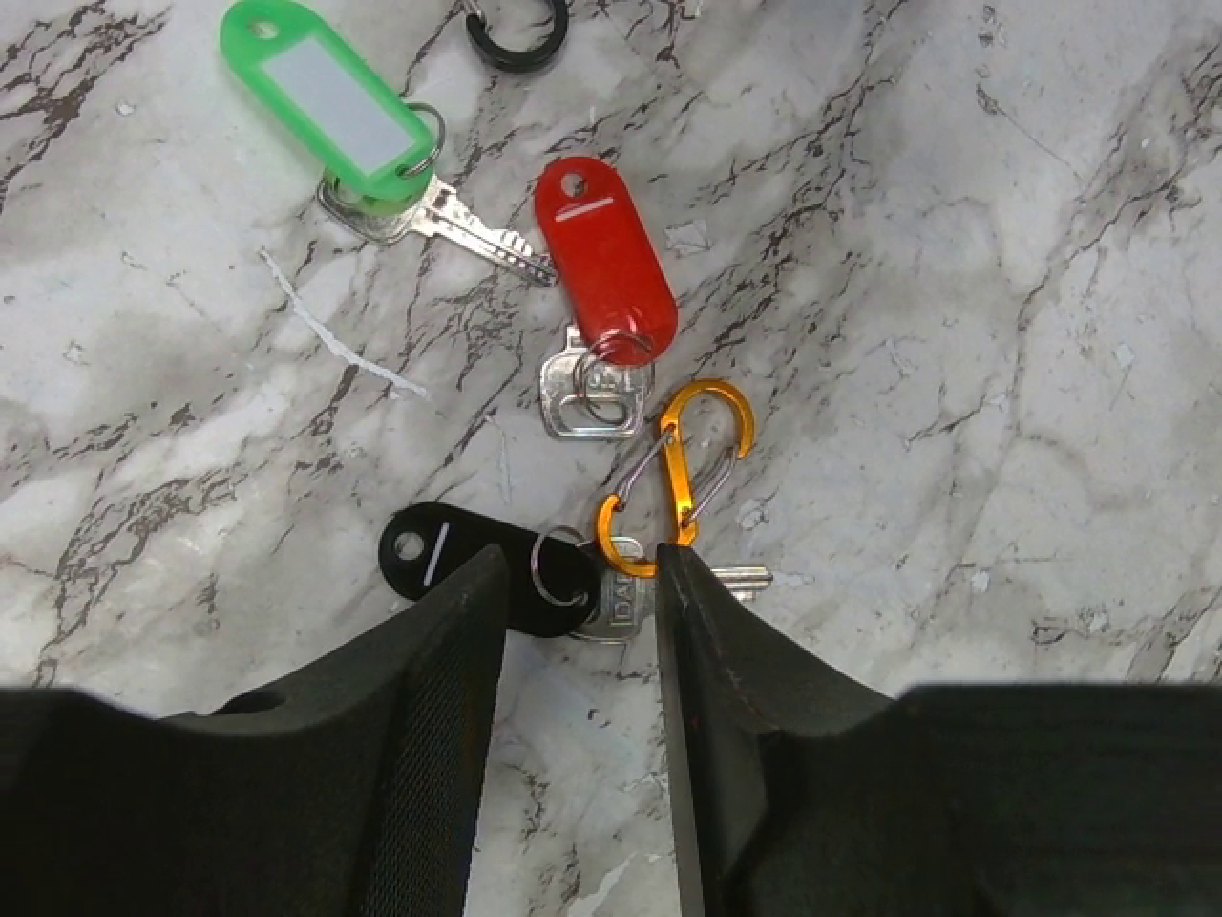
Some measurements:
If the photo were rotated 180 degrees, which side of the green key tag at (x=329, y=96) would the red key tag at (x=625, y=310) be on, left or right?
left
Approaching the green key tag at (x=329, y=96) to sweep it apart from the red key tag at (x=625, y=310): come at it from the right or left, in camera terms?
right
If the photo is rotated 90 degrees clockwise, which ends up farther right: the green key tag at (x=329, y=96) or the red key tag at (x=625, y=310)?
the green key tag
